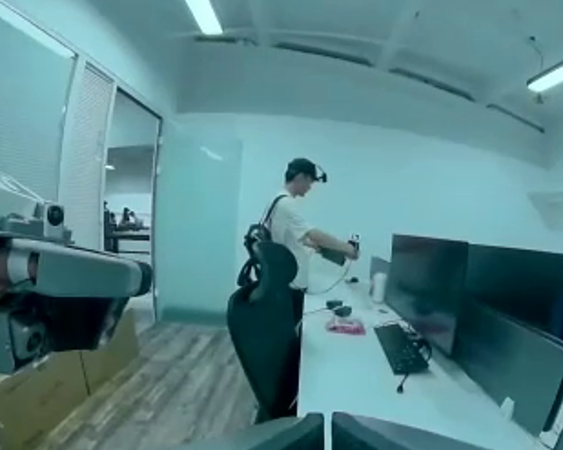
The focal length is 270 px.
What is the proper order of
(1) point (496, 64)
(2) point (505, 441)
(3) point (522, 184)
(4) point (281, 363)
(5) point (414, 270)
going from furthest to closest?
(3) point (522, 184), (1) point (496, 64), (5) point (414, 270), (4) point (281, 363), (2) point (505, 441)

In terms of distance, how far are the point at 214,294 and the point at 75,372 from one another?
176.0 cm

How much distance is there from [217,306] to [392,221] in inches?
89.45

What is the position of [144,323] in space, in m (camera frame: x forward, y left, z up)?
(2.960, 1.620, -1.077)

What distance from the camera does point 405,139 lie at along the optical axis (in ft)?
10.285

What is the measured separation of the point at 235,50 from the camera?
3.376m

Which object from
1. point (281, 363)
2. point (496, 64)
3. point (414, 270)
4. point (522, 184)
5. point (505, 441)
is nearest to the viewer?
point (505, 441)

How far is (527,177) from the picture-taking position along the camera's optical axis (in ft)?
9.736

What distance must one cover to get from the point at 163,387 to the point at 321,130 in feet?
9.897

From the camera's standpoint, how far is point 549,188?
8.863ft

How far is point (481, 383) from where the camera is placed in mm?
620

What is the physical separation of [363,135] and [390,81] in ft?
2.898

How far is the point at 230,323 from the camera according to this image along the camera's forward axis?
2.243 feet

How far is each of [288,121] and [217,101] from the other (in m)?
0.898

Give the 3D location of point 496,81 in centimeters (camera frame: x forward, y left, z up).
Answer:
(275.6, -258.2, 196.7)

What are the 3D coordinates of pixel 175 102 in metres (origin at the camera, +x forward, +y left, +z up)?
(3.278, 1.283, 1.489)

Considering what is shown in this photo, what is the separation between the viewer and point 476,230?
2949mm

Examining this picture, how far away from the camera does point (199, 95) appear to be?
3344 mm

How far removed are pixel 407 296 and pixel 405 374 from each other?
373mm

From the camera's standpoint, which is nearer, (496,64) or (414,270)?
(414,270)

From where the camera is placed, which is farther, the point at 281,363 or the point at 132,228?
the point at 132,228

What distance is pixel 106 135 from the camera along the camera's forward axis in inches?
86.85

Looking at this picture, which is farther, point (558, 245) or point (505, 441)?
point (558, 245)
